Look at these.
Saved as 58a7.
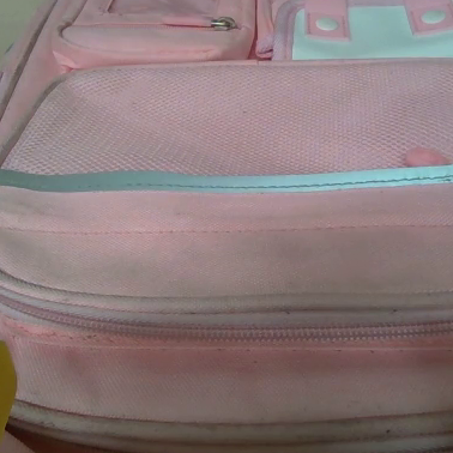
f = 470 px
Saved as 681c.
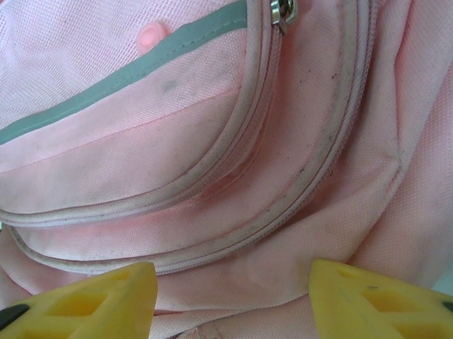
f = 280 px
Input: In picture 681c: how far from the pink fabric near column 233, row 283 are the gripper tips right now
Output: 1.0 cm
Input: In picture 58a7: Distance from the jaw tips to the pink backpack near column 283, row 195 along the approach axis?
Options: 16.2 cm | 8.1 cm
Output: 8.1 cm
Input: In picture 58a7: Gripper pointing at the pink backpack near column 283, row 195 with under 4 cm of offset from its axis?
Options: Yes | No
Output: Yes
